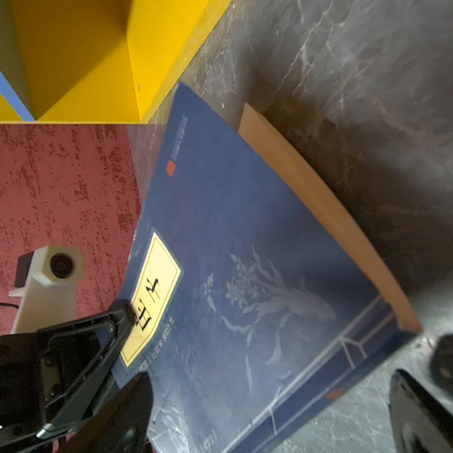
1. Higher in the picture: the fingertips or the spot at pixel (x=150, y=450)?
The fingertips are higher in the picture.
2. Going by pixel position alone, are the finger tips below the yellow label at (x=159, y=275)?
Yes.
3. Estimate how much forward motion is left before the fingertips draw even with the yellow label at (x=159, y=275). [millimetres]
Around 80 mm to go.
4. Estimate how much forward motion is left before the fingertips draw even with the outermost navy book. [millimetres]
Around 20 mm to go.
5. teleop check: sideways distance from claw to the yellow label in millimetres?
Close to 64 mm to the left.
